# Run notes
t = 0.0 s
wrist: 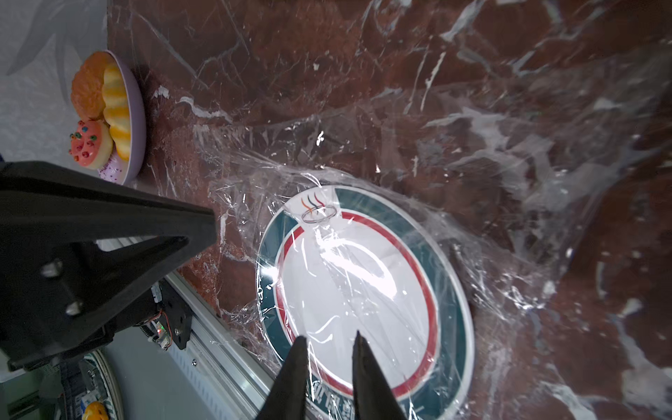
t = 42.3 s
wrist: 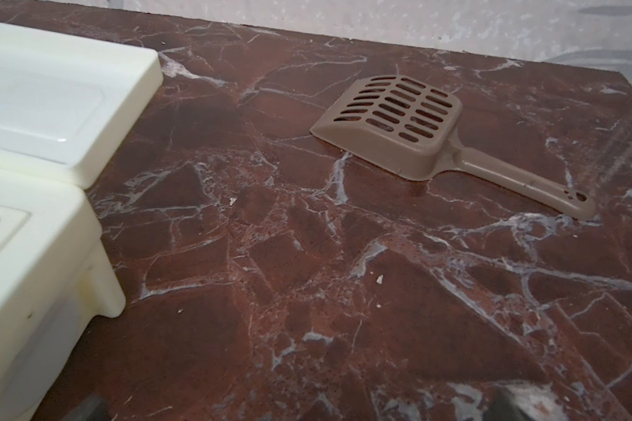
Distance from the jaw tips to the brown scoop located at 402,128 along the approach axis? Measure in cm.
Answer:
19.5cm
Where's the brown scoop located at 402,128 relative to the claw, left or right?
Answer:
Right
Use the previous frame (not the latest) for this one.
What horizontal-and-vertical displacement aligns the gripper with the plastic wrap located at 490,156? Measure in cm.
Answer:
Right by 9.1cm and up by 5.4cm
